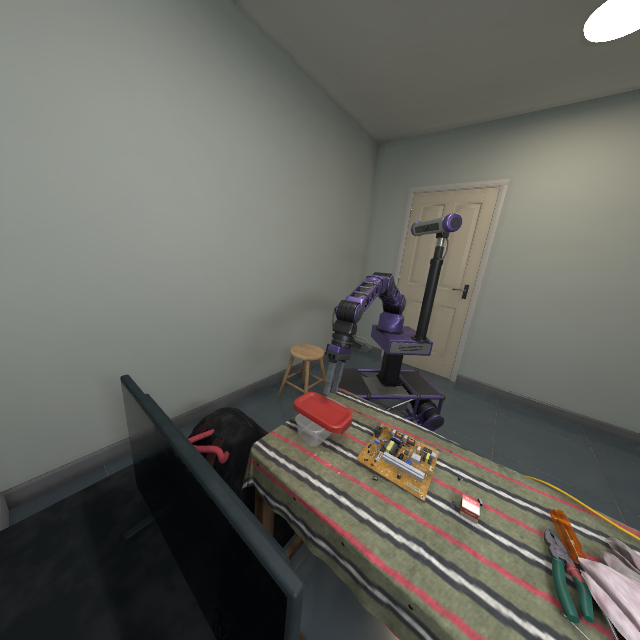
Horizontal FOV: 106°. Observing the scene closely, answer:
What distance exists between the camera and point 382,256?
297.8 cm

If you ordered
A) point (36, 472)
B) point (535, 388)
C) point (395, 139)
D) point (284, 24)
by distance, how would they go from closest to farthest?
1. point (36, 472)
2. point (284, 24)
3. point (535, 388)
4. point (395, 139)

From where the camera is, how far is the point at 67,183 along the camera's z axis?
3.296 ft

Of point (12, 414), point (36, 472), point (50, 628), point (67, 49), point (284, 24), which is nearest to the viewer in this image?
point (50, 628)

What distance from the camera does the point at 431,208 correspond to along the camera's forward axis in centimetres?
256.7

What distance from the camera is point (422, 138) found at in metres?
2.508

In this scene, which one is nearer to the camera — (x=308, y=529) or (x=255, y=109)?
(x=308, y=529)

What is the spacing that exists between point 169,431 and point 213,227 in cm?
135.1

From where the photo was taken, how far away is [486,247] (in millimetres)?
2308

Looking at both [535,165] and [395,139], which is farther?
[395,139]

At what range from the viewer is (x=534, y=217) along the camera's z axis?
2077 mm

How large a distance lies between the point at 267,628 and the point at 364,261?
10.247 feet

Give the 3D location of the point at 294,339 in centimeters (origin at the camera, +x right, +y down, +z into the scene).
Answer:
(-25.9, 19.8, 240.6)

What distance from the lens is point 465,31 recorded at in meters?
1.361

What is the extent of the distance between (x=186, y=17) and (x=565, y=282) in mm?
3115

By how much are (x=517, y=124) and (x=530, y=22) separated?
965 mm

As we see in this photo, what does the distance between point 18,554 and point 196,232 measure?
1425mm

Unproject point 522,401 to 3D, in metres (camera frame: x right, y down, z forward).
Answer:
(1.981, 0.797, 2.322)

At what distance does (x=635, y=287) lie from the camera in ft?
5.897

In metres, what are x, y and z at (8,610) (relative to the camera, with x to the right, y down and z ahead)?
(-0.734, 0.685, 0.559)

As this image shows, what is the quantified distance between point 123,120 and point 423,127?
2.520m

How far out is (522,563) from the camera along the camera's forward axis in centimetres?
42.7

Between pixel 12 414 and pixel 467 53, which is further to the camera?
pixel 467 53
